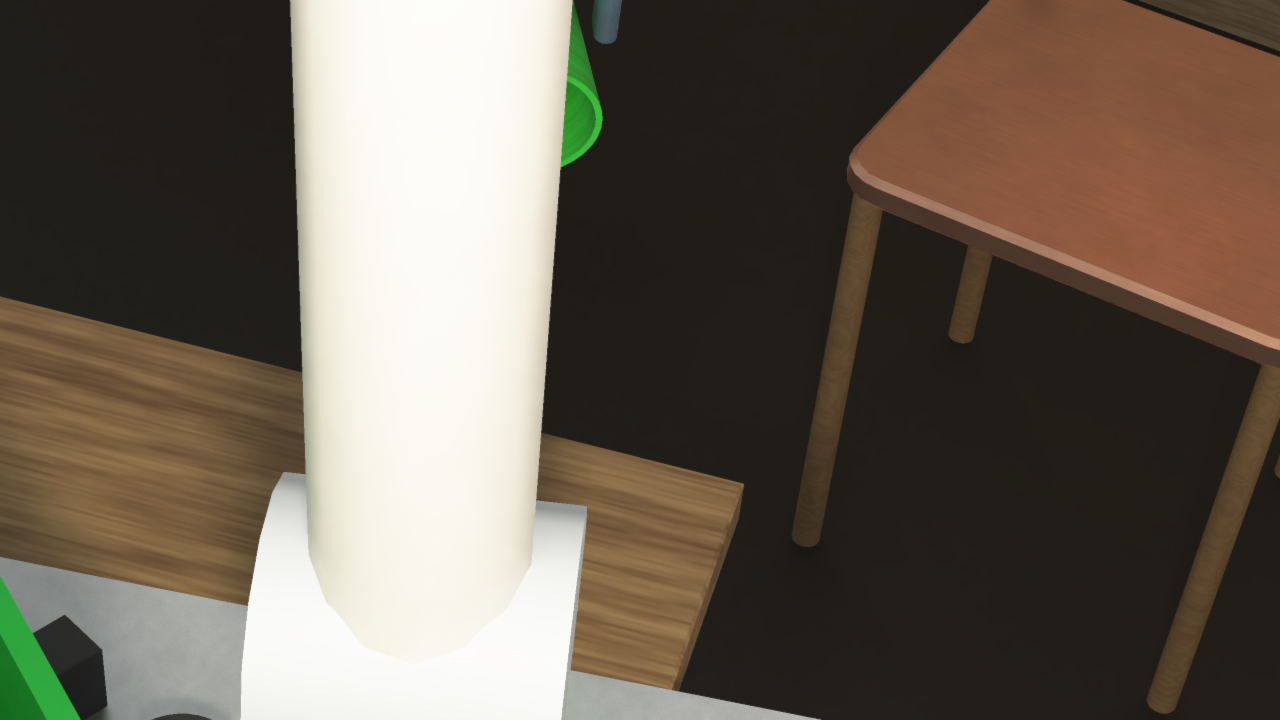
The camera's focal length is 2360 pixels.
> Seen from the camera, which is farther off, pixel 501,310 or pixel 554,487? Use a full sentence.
Of the two, pixel 501,310 and pixel 554,487, the farther is pixel 554,487.
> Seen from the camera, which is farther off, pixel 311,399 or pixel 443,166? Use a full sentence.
Of the two, pixel 311,399 and pixel 443,166, the farther is pixel 311,399.
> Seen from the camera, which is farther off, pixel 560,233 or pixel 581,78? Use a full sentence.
Of the two, pixel 560,233 and pixel 581,78, the farther is pixel 560,233.
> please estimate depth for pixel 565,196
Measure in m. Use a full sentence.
The camera sees pixel 565,196 at a depth of 2.740 m.
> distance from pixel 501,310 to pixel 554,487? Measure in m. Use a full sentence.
The Euclidean distance from pixel 501,310 to pixel 554,487 measures 0.468 m.
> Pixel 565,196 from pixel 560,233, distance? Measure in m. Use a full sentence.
Taking depth into account, pixel 565,196 and pixel 560,233 are 0.070 m apart.
